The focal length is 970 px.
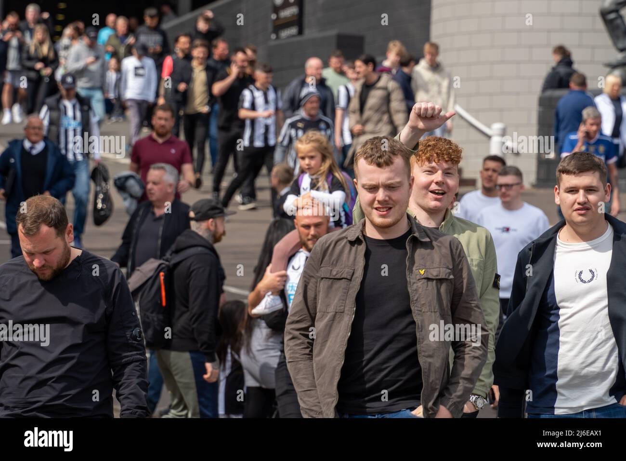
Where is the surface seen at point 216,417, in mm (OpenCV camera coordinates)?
(-719, 1396, 7230)

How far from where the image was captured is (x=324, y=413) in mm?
4078

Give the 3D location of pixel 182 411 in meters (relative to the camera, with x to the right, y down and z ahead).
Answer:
(-0.98, 1.35, 7.21)

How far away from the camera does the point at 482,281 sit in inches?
187

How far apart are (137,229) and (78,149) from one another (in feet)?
14.0

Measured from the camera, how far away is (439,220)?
4895 mm

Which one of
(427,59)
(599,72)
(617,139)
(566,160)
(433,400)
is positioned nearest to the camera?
(433,400)

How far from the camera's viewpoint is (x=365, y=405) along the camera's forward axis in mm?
4082

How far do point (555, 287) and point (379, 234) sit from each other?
105 centimetres

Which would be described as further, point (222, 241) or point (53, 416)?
point (222, 241)

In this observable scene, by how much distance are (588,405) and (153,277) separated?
361cm

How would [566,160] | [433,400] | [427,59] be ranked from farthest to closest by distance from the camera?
[427,59] → [566,160] → [433,400]

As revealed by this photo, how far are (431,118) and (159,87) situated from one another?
16809 millimetres

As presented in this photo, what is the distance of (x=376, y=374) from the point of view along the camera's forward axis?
13.4ft

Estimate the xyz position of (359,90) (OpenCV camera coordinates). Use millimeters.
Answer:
(666, -1977, 13711)

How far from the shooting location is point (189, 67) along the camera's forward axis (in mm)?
16453

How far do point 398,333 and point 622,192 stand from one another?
13.6 meters

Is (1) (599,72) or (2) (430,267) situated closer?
(2) (430,267)

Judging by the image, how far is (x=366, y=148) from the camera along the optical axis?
420 cm

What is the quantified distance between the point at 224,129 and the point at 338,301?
37.2 ft

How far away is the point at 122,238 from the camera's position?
27.4 ft

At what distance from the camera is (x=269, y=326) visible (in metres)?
6.54

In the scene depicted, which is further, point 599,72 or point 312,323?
point 599,72
